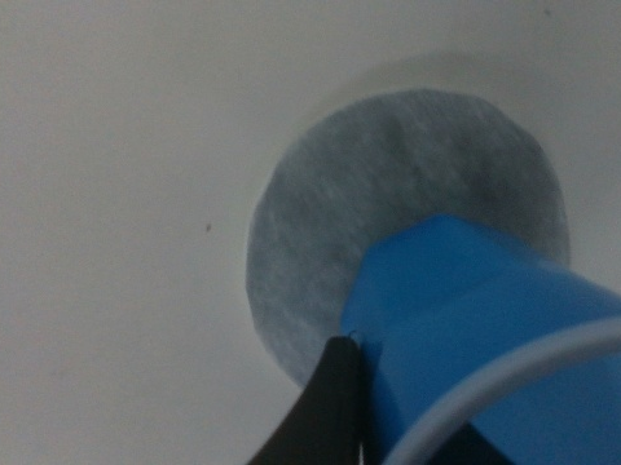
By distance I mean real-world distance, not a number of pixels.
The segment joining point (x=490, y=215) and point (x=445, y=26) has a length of 5.3 cm.
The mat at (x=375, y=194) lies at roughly 15.6 cm from the camera.
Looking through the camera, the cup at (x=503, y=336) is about 14.6 cm away.
